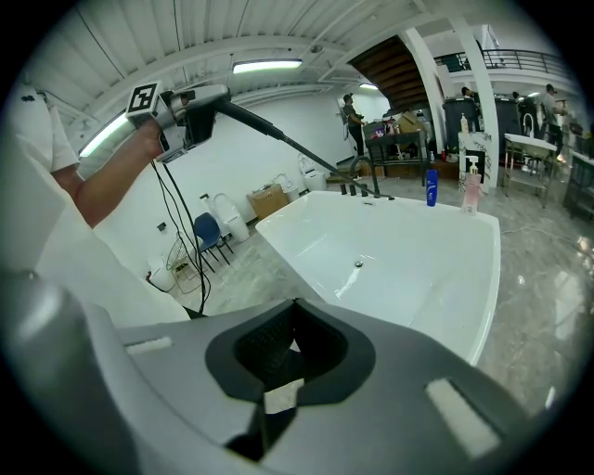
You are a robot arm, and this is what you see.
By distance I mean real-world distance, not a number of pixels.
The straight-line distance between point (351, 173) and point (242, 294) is 1.52 metres.
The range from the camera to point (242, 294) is 1.40 metres.
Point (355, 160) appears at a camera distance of 0.70 metres.
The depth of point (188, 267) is 2.44 metres.
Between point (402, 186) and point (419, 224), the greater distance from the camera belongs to point (402, 186).
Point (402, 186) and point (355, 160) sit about 2.02 metres from each other.
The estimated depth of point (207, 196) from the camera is 2.63 metres.
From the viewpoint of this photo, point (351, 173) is 0.73 metres away.
